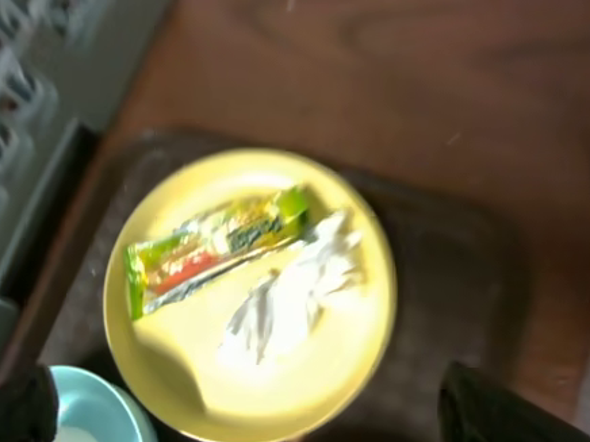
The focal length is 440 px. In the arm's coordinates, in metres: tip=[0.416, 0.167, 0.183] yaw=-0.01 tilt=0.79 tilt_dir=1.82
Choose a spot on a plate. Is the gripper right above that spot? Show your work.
Plate: at (237, 406)
Going straight down, the gripper lands at: (315, 394)
Gap right in the picture ≈ -0.049 m
Gap up in the picture ≈ -0.007 m
Picture right, in the arm's axes = (cos(yaw), sin(yaw)) = (cos(-0.01), sin(-0.01)) = (1.000, -0.010)
Picture up, in the arm's axes = (-sin(yaw), cos(yaw)) = (0.010, 1.000)
Move = gap right × picture right + gap up × picture up = -0.049 × (1.000, -0.010) + (-0.007) × (0.010, 1.000) = (-0.049, -0.007) m
Target = tip + move = (0.416, 0.167) + (-0.049, -0.007) = (0.367, 0.160) m
Distance to move = √((-0.049)² + (-0.007)²) = 0.049 m
Lined up (within 0.02 m)? 0.049 ≥ 0.02, so no
